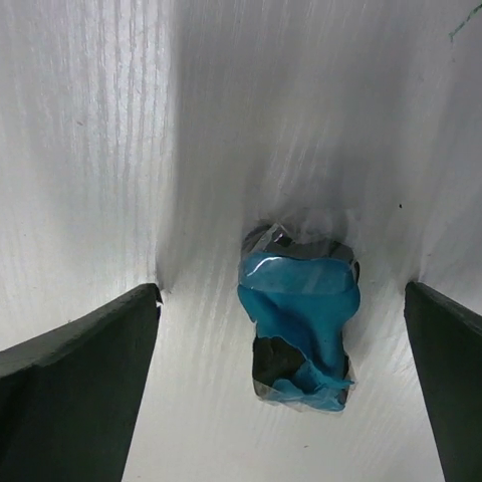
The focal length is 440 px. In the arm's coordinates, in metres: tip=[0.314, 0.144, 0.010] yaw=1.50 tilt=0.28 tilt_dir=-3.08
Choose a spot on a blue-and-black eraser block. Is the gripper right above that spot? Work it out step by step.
Blue-and-black eraser block: pixel (298, 312)
Where the gripper would land: (279, 291)
Gap right in the picture ≈ 0.007 m
Gap up in the picture ≈ 0.008 m (measured parallel to the ground, though from here the point appears below the landing spot)
Picture right, in the arm's axes = (cos(yaw), sin(yaw)) = (cos(1.50), sin(1.50)) = (0.071, 0.997)
Picture up, in the arm's axes = (-sin(yaw), cos(yaw)) = (-0.997, 0.071)
Move = gap right · picture right + gap up · picture up = 0.007 · (0.071, 0.997) + 0.008 · (-0.997, 0.071) = (-0.007, 0.008) m
Goal = tip + move = (0.314, 0.144) + (-0.007, 0.008) = (0.307, 0.152) m
Distance to move = √((-0.007)² + 0.008²) = 0.011 m
Lined up (within 0.02 m)? 0.011 < 0.02, so yes
